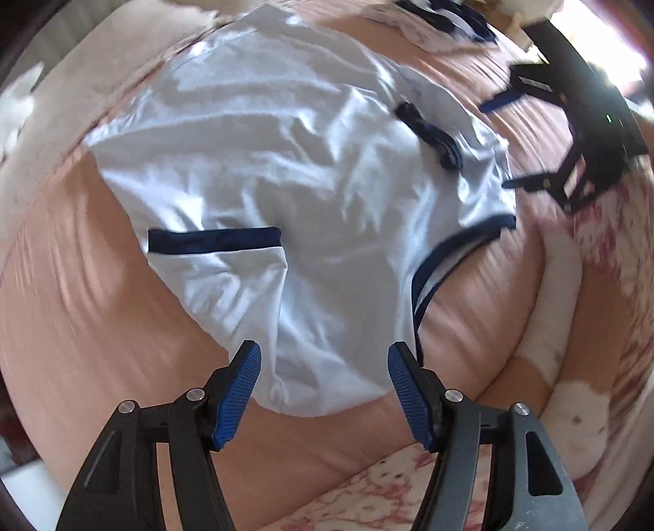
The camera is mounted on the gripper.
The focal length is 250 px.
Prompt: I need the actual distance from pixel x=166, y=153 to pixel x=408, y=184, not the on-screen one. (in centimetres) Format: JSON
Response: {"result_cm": 24.4}

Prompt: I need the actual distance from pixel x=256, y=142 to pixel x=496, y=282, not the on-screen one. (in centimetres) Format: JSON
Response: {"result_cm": 26.2}

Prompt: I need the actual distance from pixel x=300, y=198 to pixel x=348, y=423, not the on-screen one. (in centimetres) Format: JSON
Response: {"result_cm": 18.8}

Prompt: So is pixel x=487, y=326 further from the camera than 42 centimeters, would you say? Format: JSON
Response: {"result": false}

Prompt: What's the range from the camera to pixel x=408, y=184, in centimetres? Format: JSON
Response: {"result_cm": 20.8}

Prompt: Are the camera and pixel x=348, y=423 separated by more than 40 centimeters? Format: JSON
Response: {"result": false}

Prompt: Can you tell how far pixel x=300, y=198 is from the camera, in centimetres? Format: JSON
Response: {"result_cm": 20.0}

